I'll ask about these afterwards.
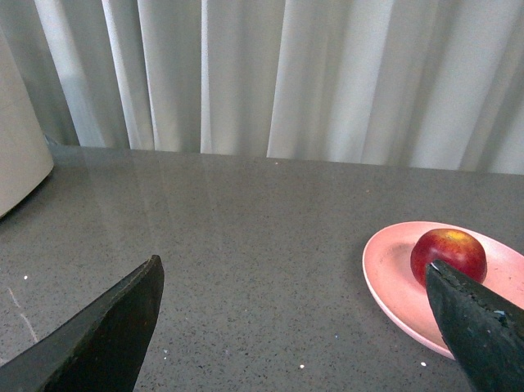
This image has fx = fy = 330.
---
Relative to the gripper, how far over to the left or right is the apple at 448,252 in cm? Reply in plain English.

Roughly 20.4 cm right.

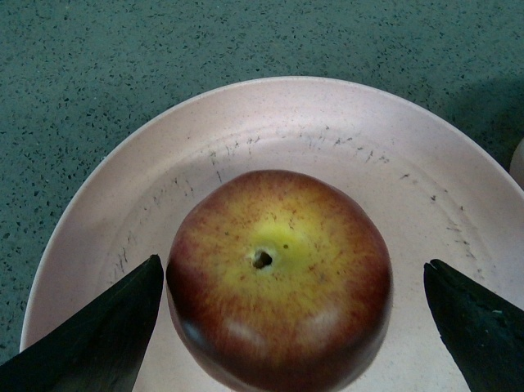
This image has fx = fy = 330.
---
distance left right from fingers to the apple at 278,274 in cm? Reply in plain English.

Around 0.4 cm left.

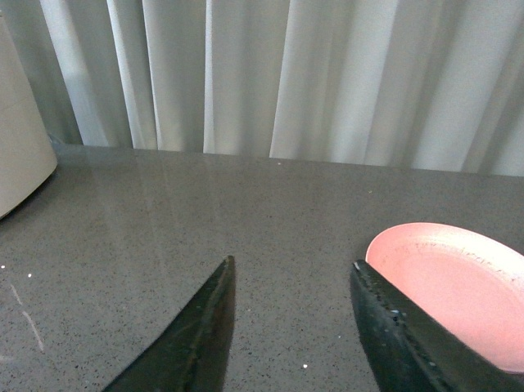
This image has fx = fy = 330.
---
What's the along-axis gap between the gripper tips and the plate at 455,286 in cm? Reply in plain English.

Roughly 22.4 cm.

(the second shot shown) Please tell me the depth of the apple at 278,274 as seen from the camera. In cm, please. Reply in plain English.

The apple at 278,274 sits about 8.5 cm away.

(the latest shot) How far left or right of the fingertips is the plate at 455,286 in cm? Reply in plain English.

23.8 cm right, roughly.

